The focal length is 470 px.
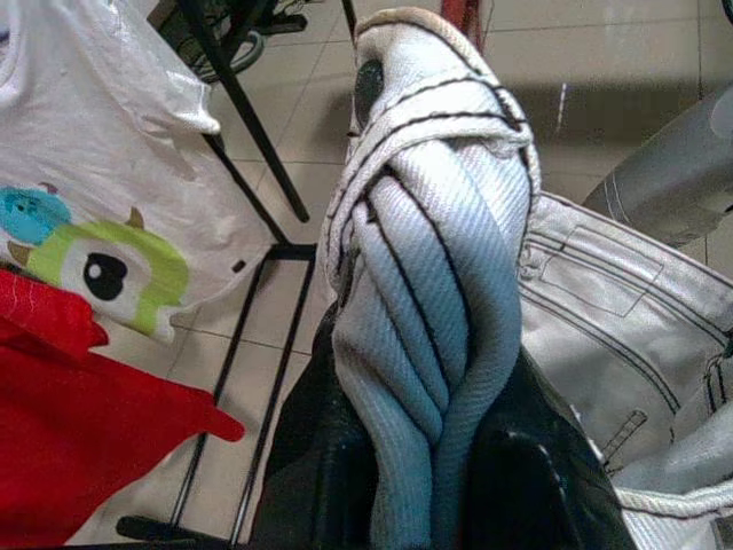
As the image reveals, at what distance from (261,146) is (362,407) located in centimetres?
99.5

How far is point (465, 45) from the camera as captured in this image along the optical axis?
68 mm

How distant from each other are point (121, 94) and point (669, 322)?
2.040 feet

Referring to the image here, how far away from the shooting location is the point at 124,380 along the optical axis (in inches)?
24.13

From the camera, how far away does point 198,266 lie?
2.743ft

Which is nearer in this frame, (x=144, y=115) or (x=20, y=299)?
(x=20, y=299)

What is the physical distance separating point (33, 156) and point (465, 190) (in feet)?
2.261

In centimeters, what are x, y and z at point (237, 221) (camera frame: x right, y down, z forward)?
(-23.9, -10.3, 84.7)

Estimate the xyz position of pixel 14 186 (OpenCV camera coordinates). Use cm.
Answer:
(-45.2, -11.8, 58.9)

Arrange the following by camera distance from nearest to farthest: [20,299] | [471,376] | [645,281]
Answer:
[471,376]
[645,281]
[20,299]

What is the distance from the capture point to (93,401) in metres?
0.588

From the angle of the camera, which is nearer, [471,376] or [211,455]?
[471,376]

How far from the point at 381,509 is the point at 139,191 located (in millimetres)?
738

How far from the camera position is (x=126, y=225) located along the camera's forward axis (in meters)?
0.710

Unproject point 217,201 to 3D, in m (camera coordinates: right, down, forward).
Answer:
(-0.259, -0.131, 0.790)

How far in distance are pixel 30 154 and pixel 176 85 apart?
0.648 ft

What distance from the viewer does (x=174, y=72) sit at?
1.957 feet

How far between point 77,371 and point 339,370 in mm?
592

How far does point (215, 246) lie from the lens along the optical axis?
842 mm

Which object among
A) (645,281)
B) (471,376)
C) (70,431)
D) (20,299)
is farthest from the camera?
(70,431)

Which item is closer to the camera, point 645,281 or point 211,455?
point 645,281

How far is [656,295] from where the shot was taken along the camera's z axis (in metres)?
0.253

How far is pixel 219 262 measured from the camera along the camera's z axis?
0.867 meters
